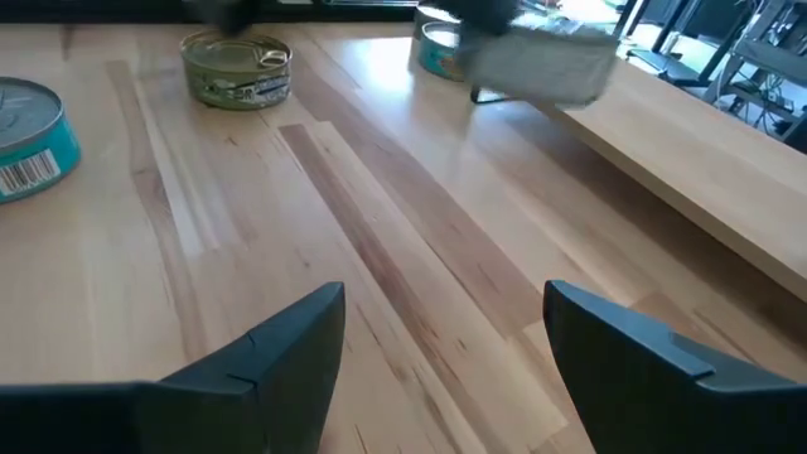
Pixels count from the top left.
the green-labelled tin at (236,67) vert. offset from the gripper's centerline, wrist cam: 6.1 centimeters up.
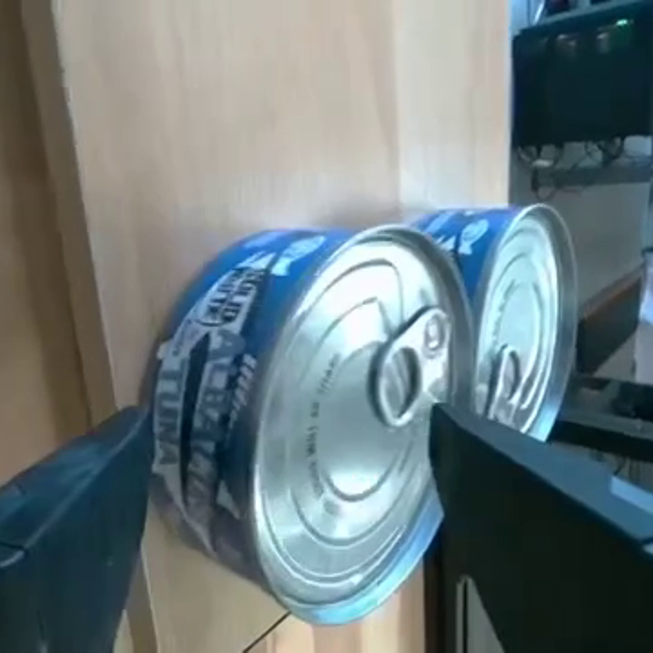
the tuna tin at (314,352) vert. offset from the gripper's centerline, wrist cam: 1.2 centimeters up.
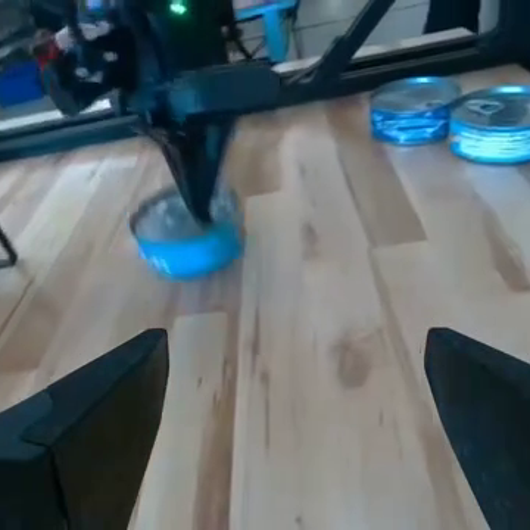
the blue-labelled tin at (507,117) vert. offset from the gripper's centerline, wrist cam: 4.0 centimeters up.
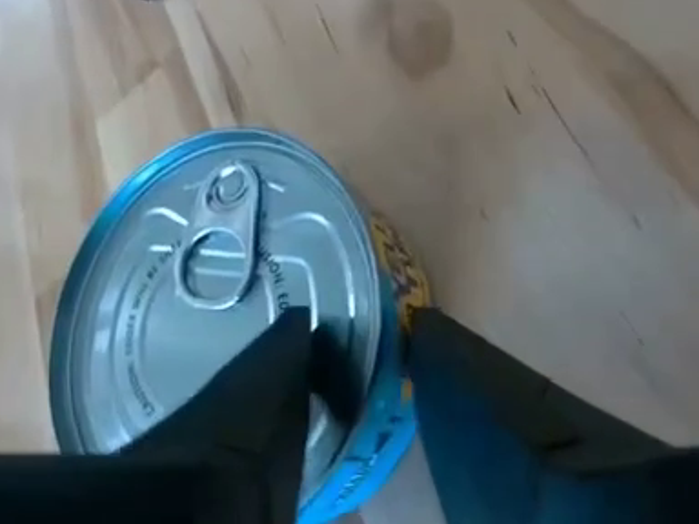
the tin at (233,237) vert. offset from the gripper's centerline, wrist cam: 1.5 centimeters up.
